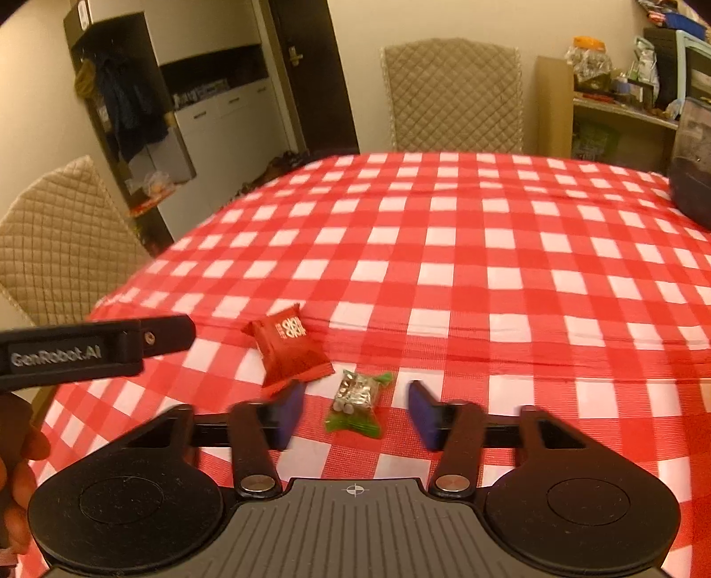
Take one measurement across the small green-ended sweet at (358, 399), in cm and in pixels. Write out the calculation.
Physical span ≈ 3.3 cm
Opposite edges: (352, 431), (364, 374)
Apparent span = √((364 − 352)² + (431 − 374)²) = 58 px
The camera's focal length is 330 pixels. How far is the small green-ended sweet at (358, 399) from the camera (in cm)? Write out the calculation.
Depth = focal length × physical span ÷ apparent span = 330 × 3.3 ÷ 58 = 18.8 cm
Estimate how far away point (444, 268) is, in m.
0.260
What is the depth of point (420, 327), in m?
0.220
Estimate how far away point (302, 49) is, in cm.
225.7
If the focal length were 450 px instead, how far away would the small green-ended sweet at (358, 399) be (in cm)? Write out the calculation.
Depth = focal length × physical span ÷ apparent span = 450 × 3.3 ÷ 58 = 25.6 cm
